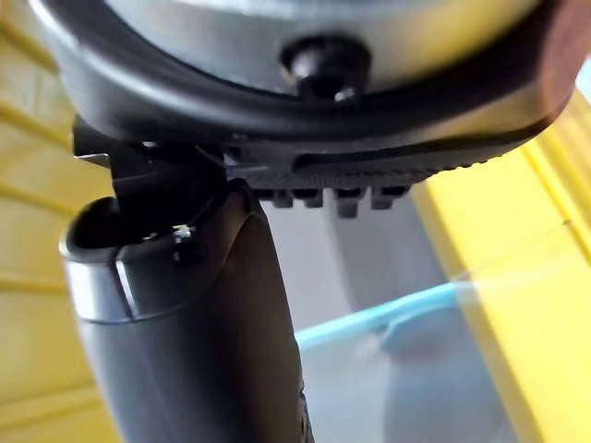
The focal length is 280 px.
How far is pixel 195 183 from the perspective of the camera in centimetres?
6.4

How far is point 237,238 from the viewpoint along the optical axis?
0.063 metres

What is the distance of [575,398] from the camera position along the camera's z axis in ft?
0.585

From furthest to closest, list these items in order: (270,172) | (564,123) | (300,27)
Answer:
(564,123), (270,172), (300,27)

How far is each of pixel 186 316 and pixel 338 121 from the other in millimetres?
49

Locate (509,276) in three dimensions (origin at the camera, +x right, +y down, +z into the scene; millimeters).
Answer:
(165, 41, 222)

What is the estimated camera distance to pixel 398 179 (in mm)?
83

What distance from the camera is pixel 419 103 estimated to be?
5.5cm

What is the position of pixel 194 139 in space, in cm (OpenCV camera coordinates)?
(-2.3, -1.8, 5.9)

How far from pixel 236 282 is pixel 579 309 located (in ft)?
0.665

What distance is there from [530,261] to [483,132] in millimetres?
180

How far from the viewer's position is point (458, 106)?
54mm

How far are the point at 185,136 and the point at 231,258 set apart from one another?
0.089 feet

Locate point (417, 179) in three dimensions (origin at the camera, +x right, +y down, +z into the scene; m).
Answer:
(0.035, -0.014, 0.085)

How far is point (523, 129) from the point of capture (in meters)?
0.062

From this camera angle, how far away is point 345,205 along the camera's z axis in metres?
0.100

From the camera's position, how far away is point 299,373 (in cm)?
8.8

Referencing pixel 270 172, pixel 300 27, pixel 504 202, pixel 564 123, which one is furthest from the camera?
pixel 504 202

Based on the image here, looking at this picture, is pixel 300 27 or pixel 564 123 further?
pixel 564 123

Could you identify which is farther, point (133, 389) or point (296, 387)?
point (296, 387)

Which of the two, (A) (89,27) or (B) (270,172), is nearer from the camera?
(A) (89,27)

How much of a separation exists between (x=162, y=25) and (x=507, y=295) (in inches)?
11.17

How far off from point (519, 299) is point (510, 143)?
0.207 m
